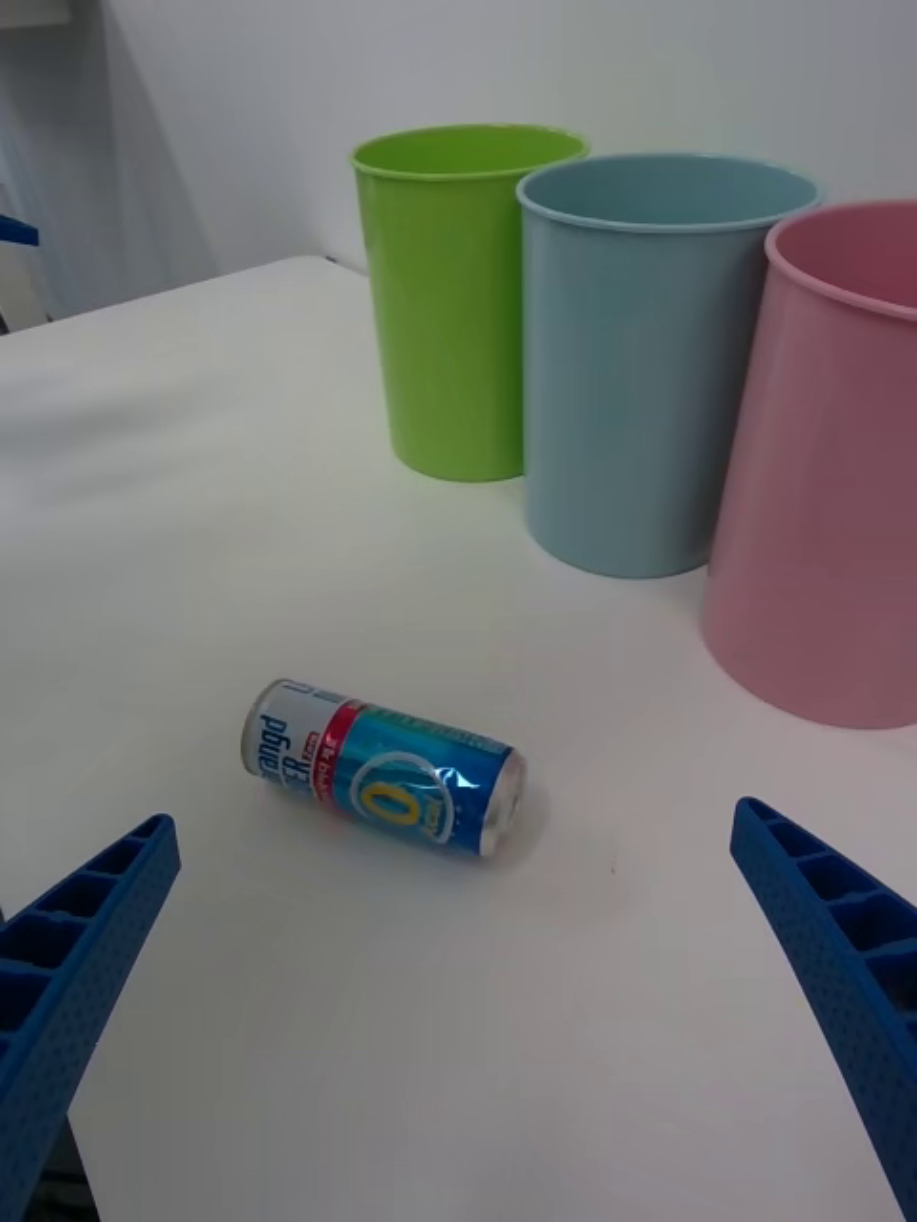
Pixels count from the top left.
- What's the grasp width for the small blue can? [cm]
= 5.5
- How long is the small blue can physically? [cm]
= 13.7
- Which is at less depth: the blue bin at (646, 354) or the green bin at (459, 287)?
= blue bin
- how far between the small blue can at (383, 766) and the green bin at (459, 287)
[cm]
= 32.4
